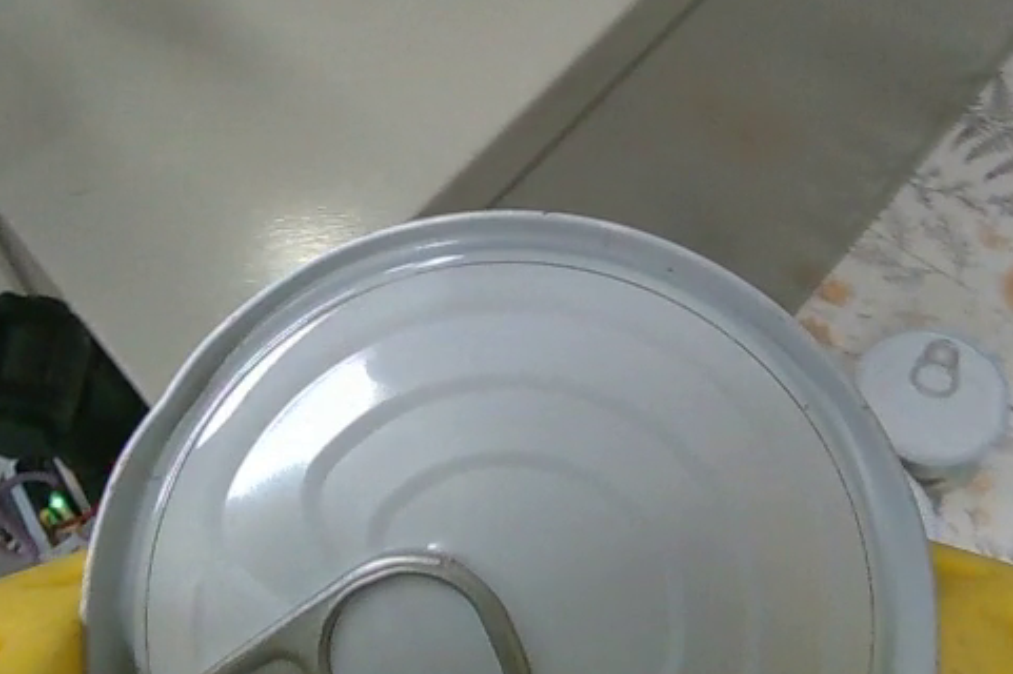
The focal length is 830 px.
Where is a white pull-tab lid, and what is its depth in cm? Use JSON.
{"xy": [554, 405], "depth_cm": 7.5}
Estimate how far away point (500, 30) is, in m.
0.22
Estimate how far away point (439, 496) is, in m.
0.07
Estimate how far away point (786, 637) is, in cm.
6.9
